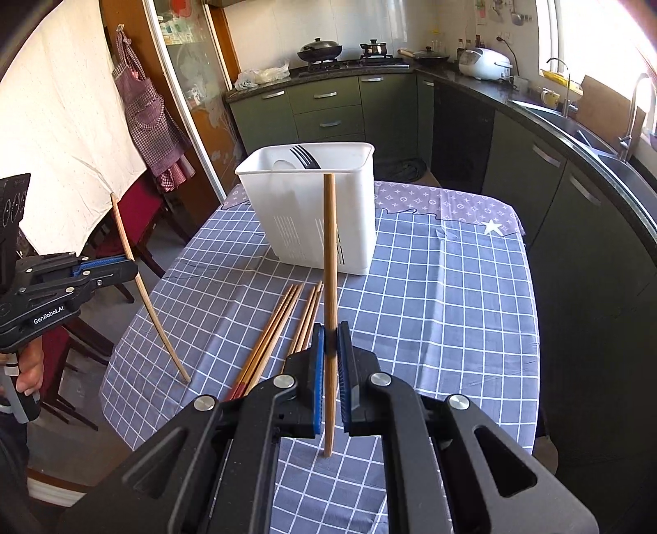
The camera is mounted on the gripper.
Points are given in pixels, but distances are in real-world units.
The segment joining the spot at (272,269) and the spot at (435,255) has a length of 233 millimeters.
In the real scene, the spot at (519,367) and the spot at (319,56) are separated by 1933 millimeters, point to point.
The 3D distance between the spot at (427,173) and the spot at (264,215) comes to 1719 millimeters.
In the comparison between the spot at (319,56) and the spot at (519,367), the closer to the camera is the spot at (519,367).
